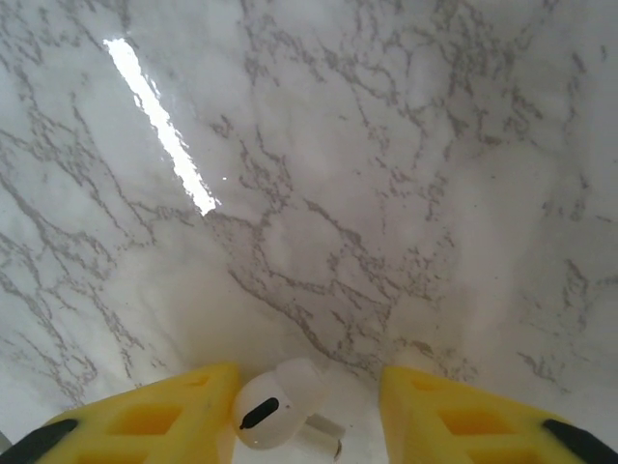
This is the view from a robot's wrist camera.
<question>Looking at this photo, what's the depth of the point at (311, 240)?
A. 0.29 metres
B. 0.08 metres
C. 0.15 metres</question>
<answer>B.</answer>
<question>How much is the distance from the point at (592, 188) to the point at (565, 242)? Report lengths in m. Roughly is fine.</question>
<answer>0.01 metres.</answer>
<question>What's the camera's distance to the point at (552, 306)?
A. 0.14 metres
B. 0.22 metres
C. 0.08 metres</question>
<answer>C.</answer>
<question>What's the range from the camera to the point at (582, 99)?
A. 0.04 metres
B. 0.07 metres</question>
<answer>B.</answer>
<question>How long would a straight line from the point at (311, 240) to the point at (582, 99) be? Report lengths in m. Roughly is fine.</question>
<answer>0.06 metres.</answer>
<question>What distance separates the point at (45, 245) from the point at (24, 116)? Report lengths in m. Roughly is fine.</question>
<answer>0.03 metres.</answer>
